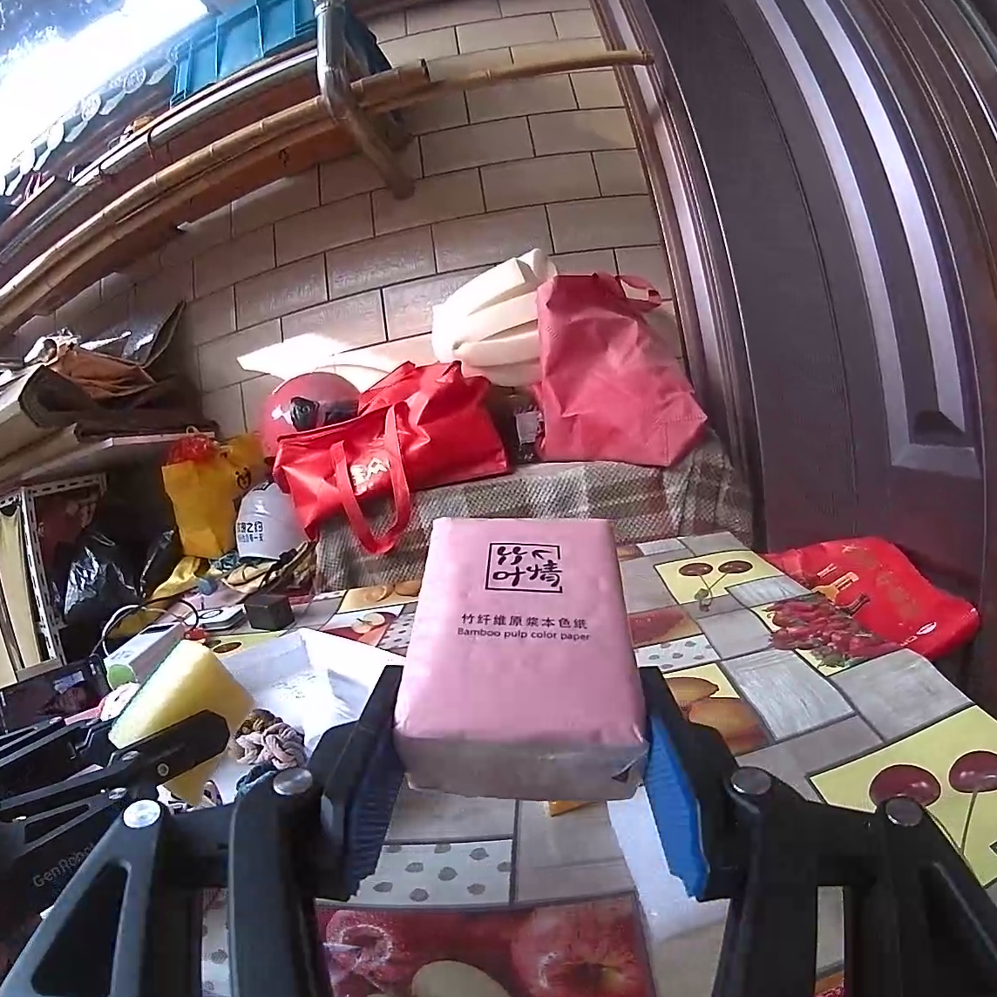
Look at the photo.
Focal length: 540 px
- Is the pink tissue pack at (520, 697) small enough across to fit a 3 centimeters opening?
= no
